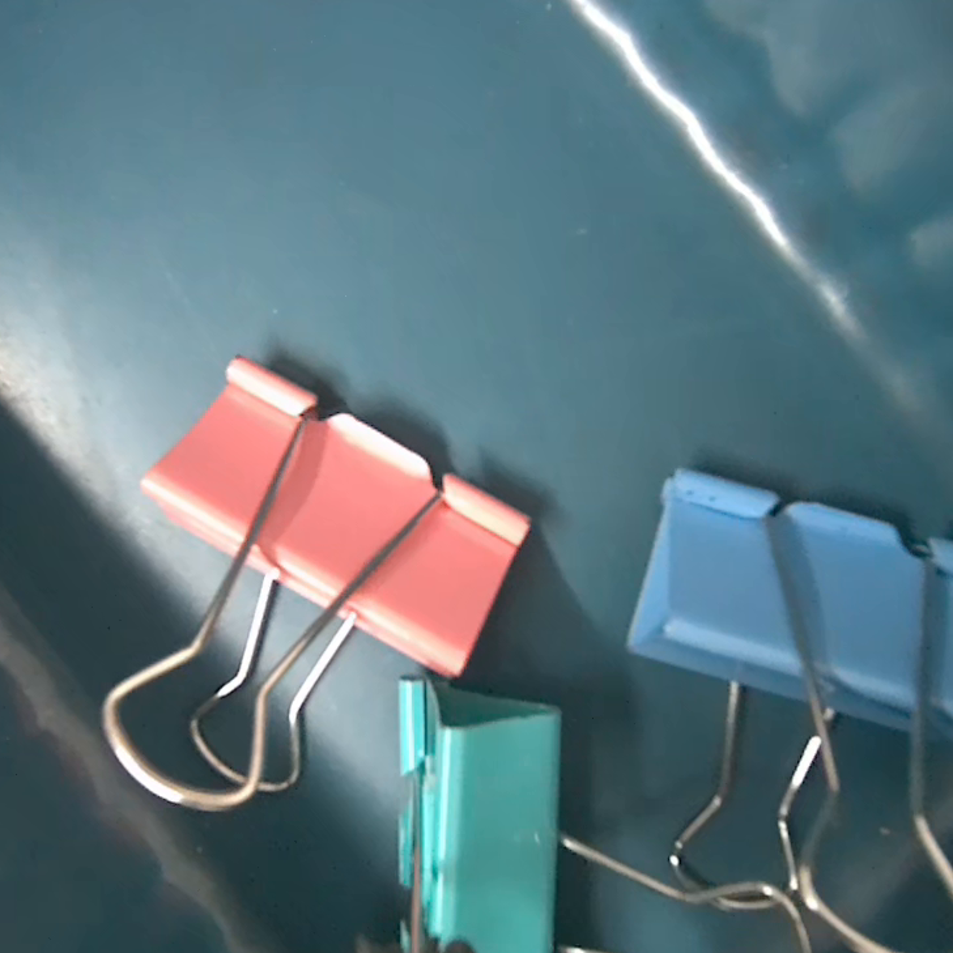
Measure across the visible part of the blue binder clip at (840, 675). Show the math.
Actual size ≈ 5.2 cm
Edges: (788, 872), (881, 522)
Size in pixels = √((881 - 788)² + (872 - 522)²) = 362 px
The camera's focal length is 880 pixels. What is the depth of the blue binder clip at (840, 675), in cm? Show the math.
Depth = focal length · actual size / size in pixels = 880 · 5.2 / 362 = 12.6 cm
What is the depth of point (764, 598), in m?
0.12
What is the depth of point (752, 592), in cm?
12.0
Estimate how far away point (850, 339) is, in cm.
13.1
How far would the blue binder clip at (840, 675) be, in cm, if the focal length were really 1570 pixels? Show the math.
Depth = focal length · actual size / size in pixels = 1570 · 5.2 / 362 = 22.6 cm
